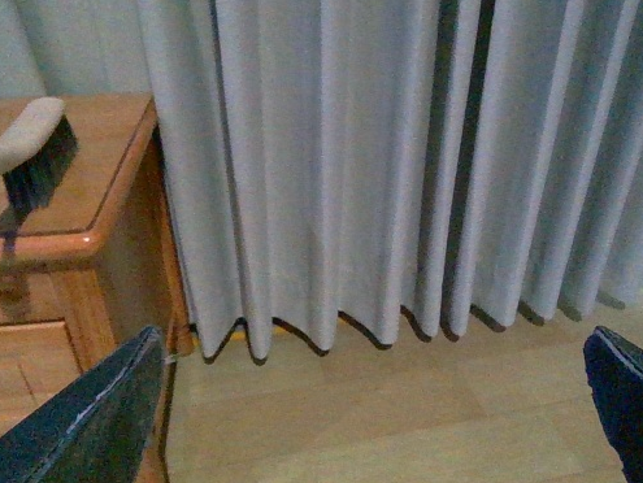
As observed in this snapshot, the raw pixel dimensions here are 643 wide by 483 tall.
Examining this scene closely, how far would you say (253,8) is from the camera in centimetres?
66.4

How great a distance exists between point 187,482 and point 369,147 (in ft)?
1.925

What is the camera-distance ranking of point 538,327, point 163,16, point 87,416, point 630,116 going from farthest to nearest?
point 538,327
point 630,116
point 163,16
point 87,416

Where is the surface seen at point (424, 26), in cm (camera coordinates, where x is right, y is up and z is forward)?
(14.2, 29.8, 70.7)

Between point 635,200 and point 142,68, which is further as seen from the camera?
point 635,200

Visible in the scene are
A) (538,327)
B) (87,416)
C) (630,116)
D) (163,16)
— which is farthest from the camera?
(538,327)

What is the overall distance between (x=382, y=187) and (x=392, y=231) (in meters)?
0.077

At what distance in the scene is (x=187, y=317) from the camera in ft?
3.144

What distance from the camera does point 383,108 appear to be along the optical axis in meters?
0.807

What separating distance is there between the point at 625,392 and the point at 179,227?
30.79 inches

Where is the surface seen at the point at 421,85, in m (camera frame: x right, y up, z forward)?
(0.148, 0.231, 0.755)

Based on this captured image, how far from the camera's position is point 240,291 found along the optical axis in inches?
37.73

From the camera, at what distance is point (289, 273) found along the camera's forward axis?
94.8 centimetres

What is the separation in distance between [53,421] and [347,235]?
0.857 metres

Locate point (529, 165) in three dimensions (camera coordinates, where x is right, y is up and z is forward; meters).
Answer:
(0.354, 0.130, 0.872)

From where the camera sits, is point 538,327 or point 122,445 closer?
point 122,445

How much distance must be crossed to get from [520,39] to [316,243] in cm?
44.7

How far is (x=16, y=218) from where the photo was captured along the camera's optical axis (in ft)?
1.472

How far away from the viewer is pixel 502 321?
103.9 cm

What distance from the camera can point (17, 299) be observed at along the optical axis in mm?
475

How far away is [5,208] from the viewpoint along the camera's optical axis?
0.462 meters

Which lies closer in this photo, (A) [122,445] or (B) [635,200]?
(A) [122,445]

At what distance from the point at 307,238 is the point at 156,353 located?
0.812 m
